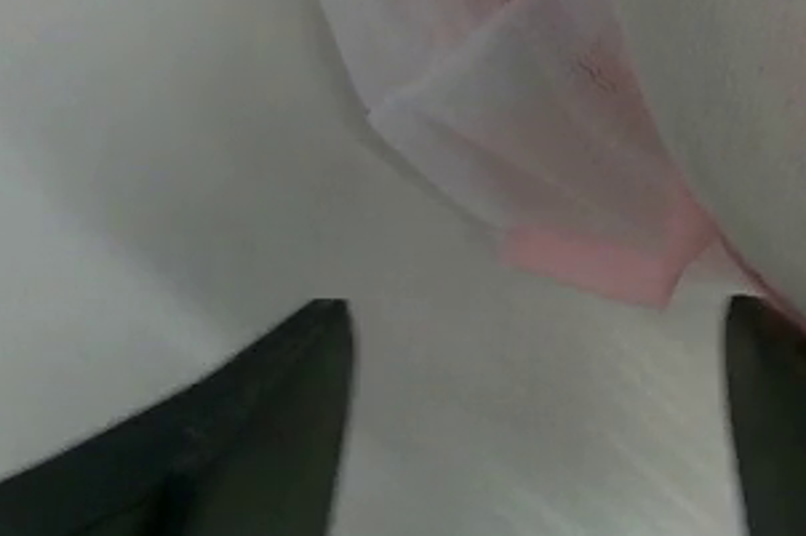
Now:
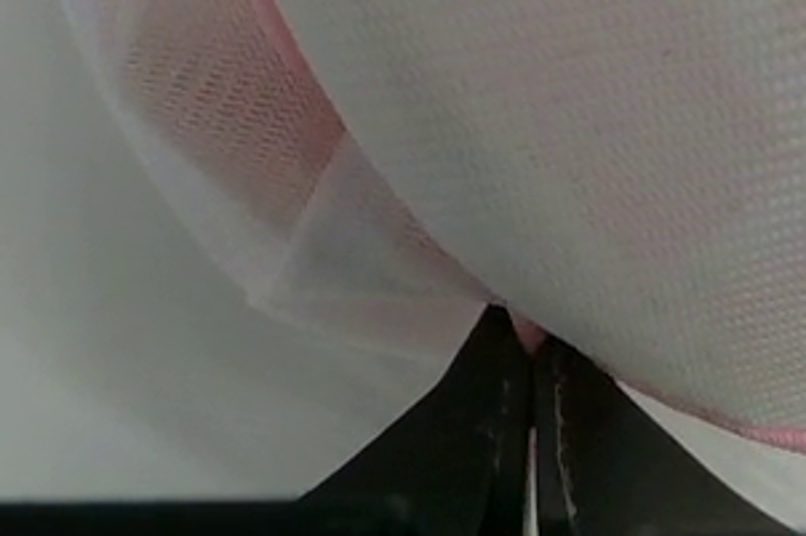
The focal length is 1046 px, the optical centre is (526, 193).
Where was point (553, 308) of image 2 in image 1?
moved
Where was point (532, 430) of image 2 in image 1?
on the gripper
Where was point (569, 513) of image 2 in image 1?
on the gripper
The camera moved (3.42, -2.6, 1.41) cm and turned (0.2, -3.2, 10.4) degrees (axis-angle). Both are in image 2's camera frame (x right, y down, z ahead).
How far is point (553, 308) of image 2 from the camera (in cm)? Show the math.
In image 1: it moved, so can't triangulate
Depth by eye ≈ 10.8 cm
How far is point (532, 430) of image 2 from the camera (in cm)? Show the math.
In image 1: it moves with the camera, so can't triangulate
Depth by eye ≈ 9.9 cm
